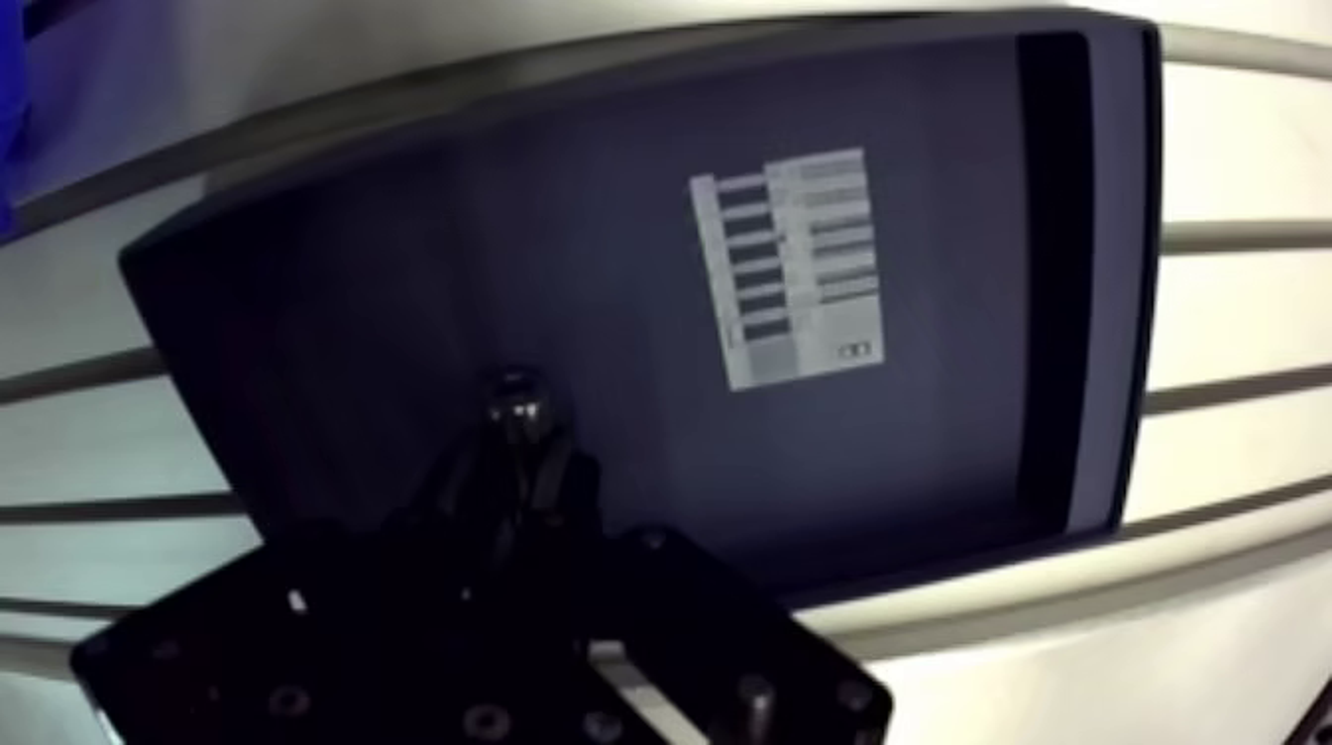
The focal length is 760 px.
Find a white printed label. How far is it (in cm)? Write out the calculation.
Location: (783, 218)
Edges: (711, 283), (875, 253)
Size in the image = √((875 − 711)² + (283 − 253)²) = 167 px
Physical size ≈ 3.6 cm
Distance from the camera = focal length × physical size ÷ size in the image = 760 × 3.6 ÷ 167 = 16.4 cm
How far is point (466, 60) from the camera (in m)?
0.140
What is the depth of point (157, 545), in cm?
21.1
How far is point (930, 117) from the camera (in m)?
0.139
